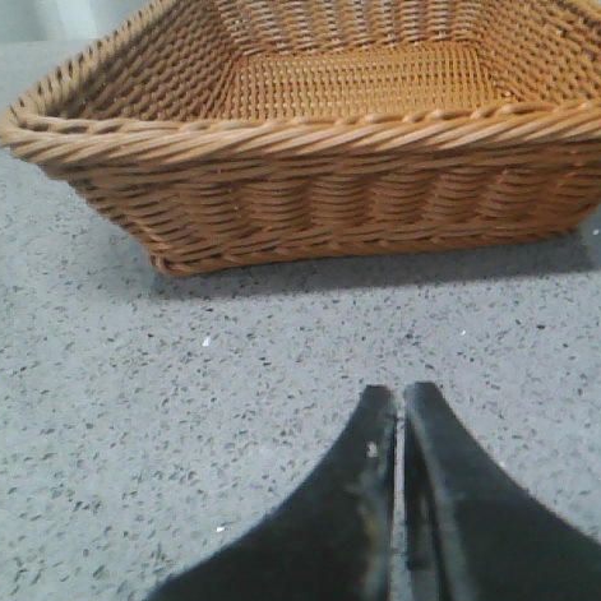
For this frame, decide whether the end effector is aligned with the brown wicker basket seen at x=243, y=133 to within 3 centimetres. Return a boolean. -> false
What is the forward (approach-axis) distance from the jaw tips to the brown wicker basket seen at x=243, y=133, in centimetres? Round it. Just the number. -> 9
